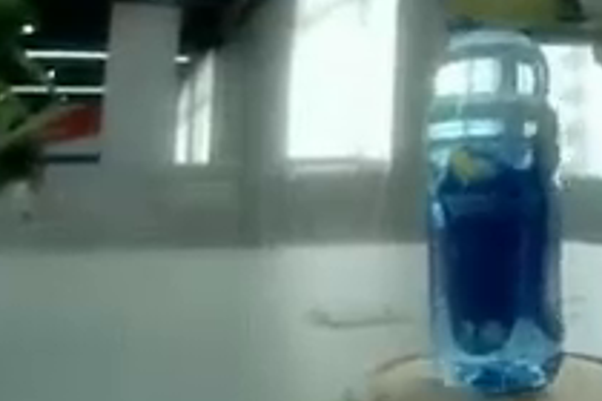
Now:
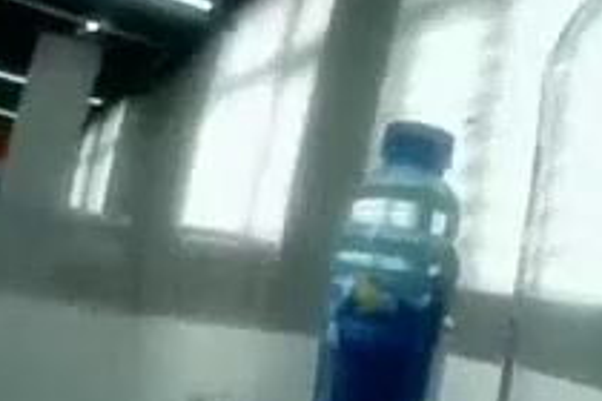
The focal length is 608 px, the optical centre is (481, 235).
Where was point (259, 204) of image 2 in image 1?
[362, 126]
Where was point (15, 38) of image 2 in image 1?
[91, 18]
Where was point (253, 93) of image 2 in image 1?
[338, 20]
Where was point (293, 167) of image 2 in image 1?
[391, 83]
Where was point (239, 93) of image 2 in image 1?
[324, 22]
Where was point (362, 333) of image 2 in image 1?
[466, 207]
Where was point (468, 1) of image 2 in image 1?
out of view
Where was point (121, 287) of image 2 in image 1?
[234, 225]
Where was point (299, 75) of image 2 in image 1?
out of view
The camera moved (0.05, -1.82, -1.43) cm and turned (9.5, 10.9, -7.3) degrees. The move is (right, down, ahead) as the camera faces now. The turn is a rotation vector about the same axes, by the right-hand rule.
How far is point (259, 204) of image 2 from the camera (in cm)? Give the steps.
Match in image 1: (362, 126)
Lens distortion: too large to triangulate
Depth ~ 336.3 cm
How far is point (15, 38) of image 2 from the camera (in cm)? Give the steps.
Match in image 1: (91, 18)
Lens distortion: too large to triangulate
Depth ~ 392.8 cm
